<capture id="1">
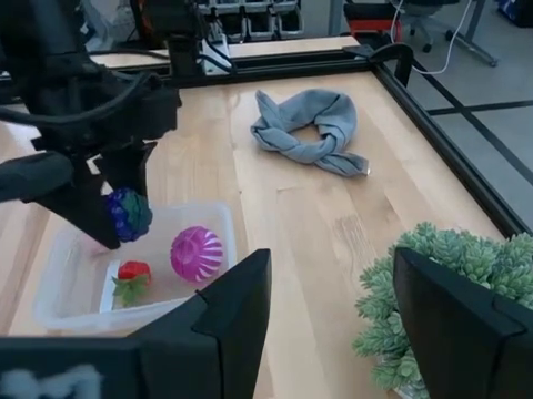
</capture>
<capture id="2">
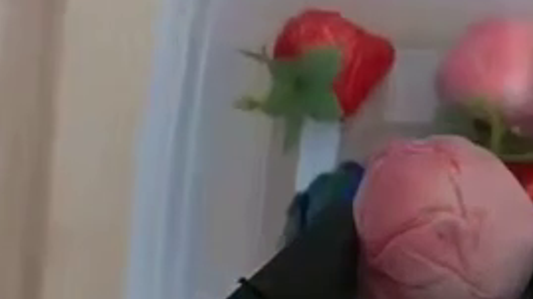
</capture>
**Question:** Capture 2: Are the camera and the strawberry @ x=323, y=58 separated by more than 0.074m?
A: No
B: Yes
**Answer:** B: Yes

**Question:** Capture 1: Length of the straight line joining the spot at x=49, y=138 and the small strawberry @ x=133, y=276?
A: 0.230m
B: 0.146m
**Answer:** B: 0.146m

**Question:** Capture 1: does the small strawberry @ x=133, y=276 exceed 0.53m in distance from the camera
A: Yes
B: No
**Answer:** B: No

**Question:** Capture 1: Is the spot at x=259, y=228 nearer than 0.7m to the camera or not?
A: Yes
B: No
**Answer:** A: Yes

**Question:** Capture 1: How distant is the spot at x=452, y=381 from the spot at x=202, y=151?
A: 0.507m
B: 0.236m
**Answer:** A: 0.507m

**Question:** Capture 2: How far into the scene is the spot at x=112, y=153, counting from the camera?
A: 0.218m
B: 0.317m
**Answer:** A: 0.218m

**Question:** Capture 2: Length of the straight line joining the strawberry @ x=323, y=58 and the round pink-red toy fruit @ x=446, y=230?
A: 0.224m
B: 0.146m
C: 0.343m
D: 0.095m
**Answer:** D: 0.095m

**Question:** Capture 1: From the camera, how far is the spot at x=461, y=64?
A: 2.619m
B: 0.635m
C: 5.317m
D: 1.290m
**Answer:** A: 2.619m

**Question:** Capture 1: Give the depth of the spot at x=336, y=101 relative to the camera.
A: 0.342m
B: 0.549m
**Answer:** B: 0.549m

